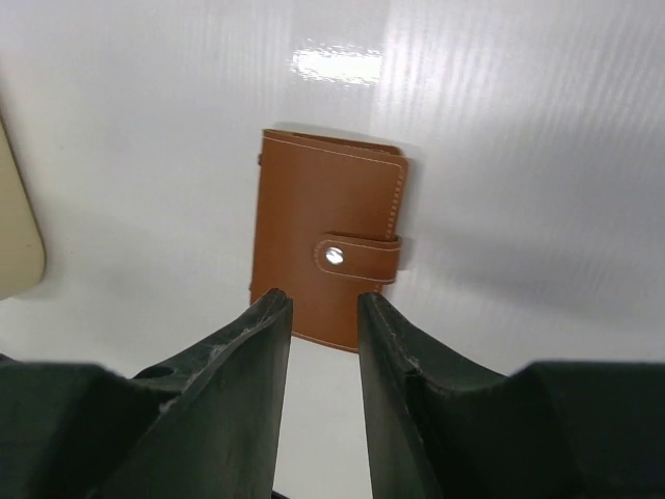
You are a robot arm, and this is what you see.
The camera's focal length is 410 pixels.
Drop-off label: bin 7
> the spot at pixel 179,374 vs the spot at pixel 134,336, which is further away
spot at pixel 134,336
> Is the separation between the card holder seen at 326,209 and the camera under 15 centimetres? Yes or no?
no
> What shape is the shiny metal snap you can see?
Round
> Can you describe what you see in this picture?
A brown leather-look wallet or card holder with a snap strap lies on a shiny pale surface beyond my black gripper fingers, with part of a beige object at the left edge.
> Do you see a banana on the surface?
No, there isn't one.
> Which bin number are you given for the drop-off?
Bin 7
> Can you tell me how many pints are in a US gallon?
There are 8 pints in a US gallon.
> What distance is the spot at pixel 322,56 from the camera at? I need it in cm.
19.7
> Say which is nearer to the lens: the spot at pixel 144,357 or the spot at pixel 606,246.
spot at pixel 606,246
